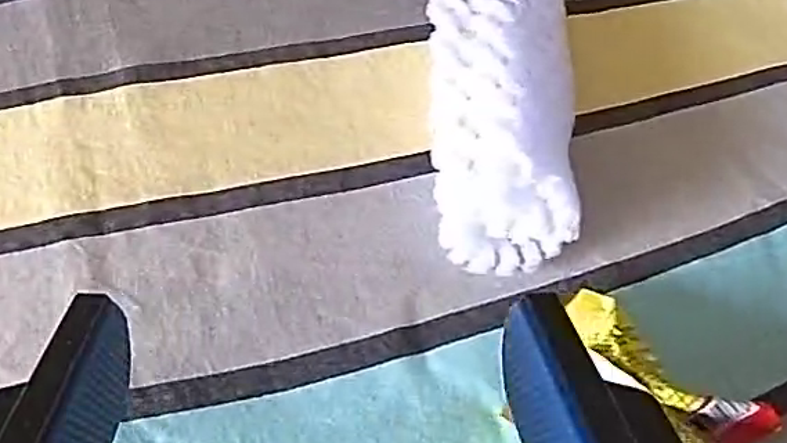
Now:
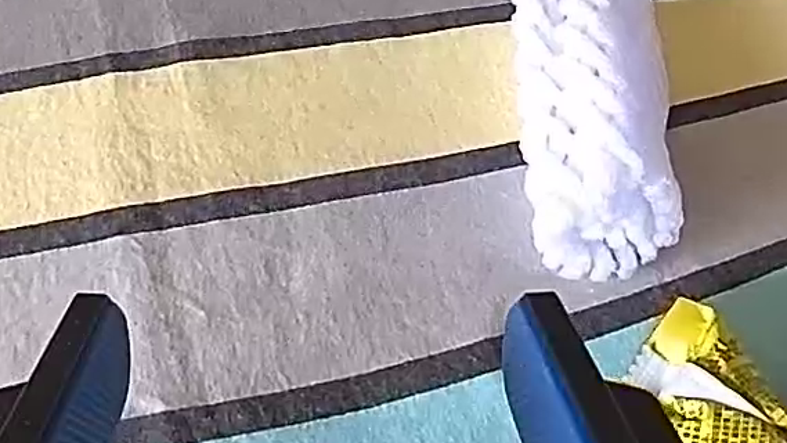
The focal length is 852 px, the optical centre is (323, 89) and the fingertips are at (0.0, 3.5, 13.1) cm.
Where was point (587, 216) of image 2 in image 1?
[490, 216]
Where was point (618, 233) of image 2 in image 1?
[521, 230]
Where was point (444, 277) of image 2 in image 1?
[359, 273]
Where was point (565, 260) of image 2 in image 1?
[470, 257]
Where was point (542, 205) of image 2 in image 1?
[449, 207]
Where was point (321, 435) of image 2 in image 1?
[240, 414]
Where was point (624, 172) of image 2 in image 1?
[516, 173]
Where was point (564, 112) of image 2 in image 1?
[471, 121]
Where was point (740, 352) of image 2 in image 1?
[635, 338]
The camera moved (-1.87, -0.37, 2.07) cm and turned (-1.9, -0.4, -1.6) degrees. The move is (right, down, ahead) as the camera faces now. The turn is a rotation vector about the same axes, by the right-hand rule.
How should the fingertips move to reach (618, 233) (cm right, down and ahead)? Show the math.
Match in image 1: (521, 230)
Lens distortion: too large to triangulate
Depth ≈ 18.6 cm
Right of the camera ≈ 6.8 cm
Down from the camera ≈ 3.3 cm
From the fingertips = (right, down, depth) − fingertips = (6.8, 3.3, 18.6) − (0.0, 3.5, 13.1) = (6.8, -0.2, 5.5) cm
Between the fingers? no
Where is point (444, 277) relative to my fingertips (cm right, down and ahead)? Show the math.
Match in image 1: (359, 273)
Lens distortion: small
Corrected for the turn = (359, 273) rotated by (1.9, 0.4, 1.6) degrees = (360, 245)
Shift in x = 360 − 444 = -84 px
Pixels from centre = 360 − 323 = 37 px
Depth = (focal length × move right − pixels from centre × move ahead) ÷ shift = (852 × (-1.87) − 37 × 2.07) ÷ (-84) = (-1593.24 − 76.59) ÷ (-84) = -1669.83 ÷ (-84) = 19.9 cm
Right of the camera = (x − centre x) × depth ÷ focal length = (444 − 323) × 19.9 ÷ 852 = 2.8 cm
Down from the camera = (y − centre y) × depth ÷ focal length = (277 − 89) × 19.9 ÷ 852 = 4.4 cm
From the fingertips = (right, down, depth) − fingertips = (2.8, 4.4, 19.9) − (0.0, 3.5, 13.1) = (2.8, 0.9, 6.8) cm
Between the fingers? no
